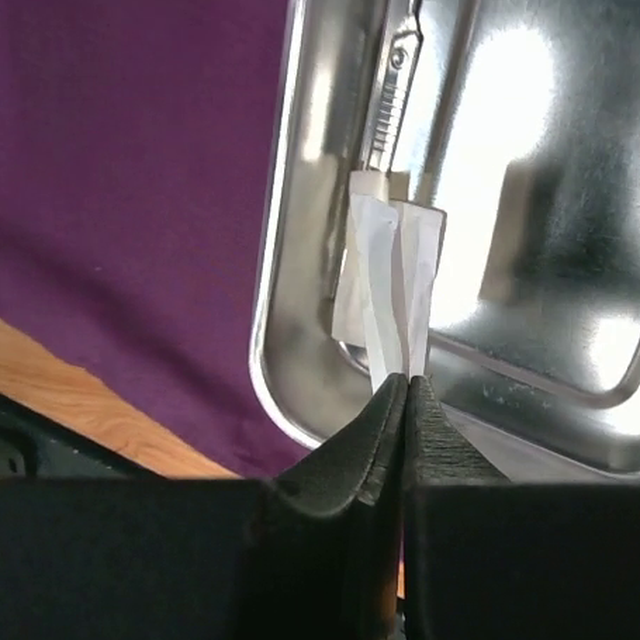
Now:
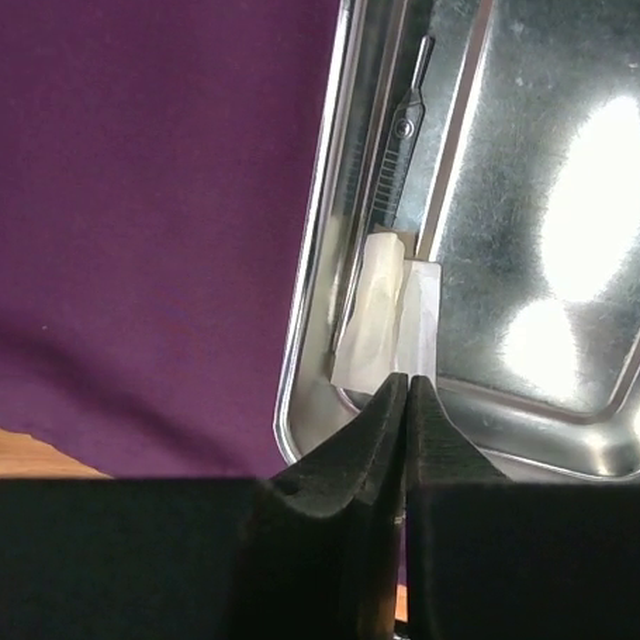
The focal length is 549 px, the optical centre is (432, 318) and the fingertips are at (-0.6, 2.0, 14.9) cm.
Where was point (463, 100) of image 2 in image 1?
[464, 28]
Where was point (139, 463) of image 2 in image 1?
[167, 403]
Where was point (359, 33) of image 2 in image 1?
out of view
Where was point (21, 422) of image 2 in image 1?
[76, 355]
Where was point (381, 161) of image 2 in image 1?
[379, 92]
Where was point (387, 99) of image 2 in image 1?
[385, 24]
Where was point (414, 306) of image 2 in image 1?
[410, 255]
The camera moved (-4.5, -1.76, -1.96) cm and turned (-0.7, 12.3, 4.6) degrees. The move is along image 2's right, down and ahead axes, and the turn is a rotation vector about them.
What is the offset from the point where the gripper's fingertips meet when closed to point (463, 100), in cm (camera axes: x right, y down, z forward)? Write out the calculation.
Match in image 1: (464, 28)
Lens distortion: small
With the camera's turn undone = (464, 28) rotated by (0.7, -12.3, -4.6) degrees = (321, 18)
Shift in x = 321 - 463 = -142 px
Pixels from centre = 321 - 432 = -111 px
Depth = (focal length × move right - pixels from centre × move ahead) / shift = (549 × (-4.5) - (-111) × (-1.96)) / (-142) = (-2470.5 - 217.56) / (-142) = -2688.06 / (-142) = 18.9 cm
Right of the camera = (x - centre x) × depth / focal length = (463 - 432) × 18.9 / 549 = 1.1 cm
Down from the camera = (y - centre y) × depth / focal length = (100 - 318) × 18.9 / 549 = -7.5 cm
Offset = (right, down, depth) - fingertips = (1.1, -7.5, 18.9) - (-0.6, 2.0, 14.9) = (1.7, -9.5, 4.0) cm
Is that point where the fingertips would close? no
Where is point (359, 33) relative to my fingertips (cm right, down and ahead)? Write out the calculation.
Match in image 1: out of view, so can't triangulate
Estimated depth ≈ 14.6 cm
Right of the camera = (x - centre x) × depth / focal length = (359 - 432) × 14.6 / 549 = -1.9 cm
Down from the camera = (y - centre y) × depth / focal length = (33 - 318) × 14.6 / 549 = -7.6 cm
Offset = (right, down, depth) - fingertips = (-1.9, -7.6, 14.6) - (-0.6, 2.0, 14.9) = (-1.3, -9.6, -0.3) cm
Is that point where the fingertips would close? no
